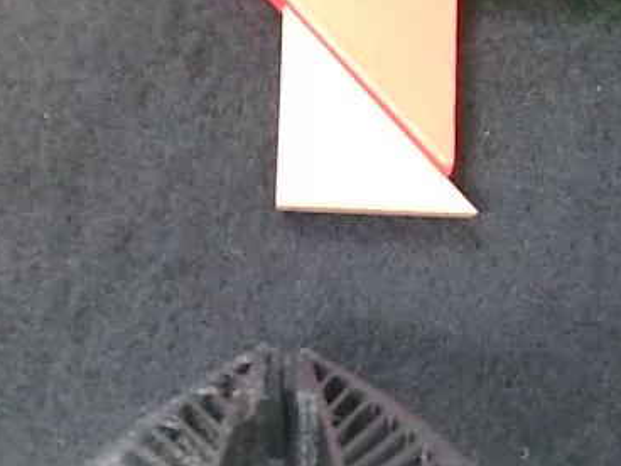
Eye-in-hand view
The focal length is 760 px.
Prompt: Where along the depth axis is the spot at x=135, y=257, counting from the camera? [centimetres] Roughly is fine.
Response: 14 centimetres.

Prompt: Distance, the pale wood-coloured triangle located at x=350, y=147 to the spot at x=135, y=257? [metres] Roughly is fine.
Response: 0.04 metres.

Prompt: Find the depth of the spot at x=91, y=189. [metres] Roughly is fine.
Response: 0.14 metres.

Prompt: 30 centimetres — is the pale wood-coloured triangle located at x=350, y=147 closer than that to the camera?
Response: Yes.

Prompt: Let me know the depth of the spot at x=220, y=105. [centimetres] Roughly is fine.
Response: 14 centimetres.

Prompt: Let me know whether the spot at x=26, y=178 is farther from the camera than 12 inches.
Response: No.

